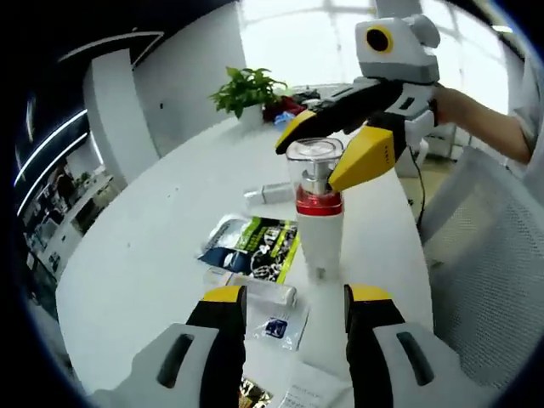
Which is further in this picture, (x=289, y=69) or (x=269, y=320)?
(x=289, y=69)

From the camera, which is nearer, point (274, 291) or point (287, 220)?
point (274, 291)

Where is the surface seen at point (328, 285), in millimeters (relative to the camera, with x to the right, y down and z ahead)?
(48, 94, 207)

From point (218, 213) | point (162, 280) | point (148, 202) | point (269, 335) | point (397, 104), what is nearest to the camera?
point (397, 104)

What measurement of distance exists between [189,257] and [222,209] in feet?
0.419

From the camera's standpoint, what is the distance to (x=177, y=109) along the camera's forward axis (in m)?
2.041

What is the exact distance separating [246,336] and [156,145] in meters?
3.496

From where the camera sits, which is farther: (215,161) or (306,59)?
(306,59)

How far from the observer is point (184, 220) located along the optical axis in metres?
0.349

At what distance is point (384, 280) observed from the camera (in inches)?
7.64

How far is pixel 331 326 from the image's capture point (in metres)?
0.165

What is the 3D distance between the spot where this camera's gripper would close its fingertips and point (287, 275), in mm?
107

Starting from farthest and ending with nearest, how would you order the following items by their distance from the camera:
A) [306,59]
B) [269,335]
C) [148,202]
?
[306,59], [148,202], [269,335]

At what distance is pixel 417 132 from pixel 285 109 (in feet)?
2.951

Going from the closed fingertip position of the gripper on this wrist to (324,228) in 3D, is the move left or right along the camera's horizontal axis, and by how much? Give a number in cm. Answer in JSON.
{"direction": "right", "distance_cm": 3.0}

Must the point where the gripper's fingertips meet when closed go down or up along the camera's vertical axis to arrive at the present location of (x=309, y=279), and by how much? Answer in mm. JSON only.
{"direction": "down", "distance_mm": 36}

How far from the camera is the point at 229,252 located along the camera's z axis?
263 mm

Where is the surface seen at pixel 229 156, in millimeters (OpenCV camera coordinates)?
(-214, -186, 592)

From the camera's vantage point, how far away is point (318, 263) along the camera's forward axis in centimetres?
17.5

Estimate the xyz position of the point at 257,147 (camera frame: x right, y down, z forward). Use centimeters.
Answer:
(-11.5, -22.3, 61.5)

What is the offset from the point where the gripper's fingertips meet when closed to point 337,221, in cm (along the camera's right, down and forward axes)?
(3.9, -4.1, 1.3)

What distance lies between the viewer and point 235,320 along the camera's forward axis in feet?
0.225

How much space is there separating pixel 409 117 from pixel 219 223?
328 mm

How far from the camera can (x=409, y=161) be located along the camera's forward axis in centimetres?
121.7

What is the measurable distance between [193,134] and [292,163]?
292.2cm

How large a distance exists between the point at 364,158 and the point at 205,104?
2.720 m

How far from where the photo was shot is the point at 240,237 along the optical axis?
0.285 metres
